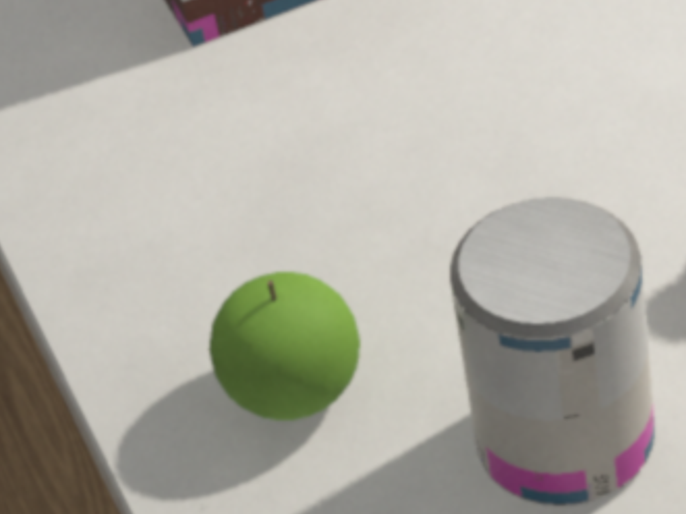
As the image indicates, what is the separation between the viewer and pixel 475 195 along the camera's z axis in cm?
123.9

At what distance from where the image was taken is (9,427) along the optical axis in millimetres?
2260

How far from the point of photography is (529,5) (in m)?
1.322

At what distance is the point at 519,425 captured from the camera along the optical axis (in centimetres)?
107.6

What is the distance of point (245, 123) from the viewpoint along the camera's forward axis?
1.291 meters

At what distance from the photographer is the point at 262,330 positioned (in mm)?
1125

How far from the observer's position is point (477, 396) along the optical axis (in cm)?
108.5
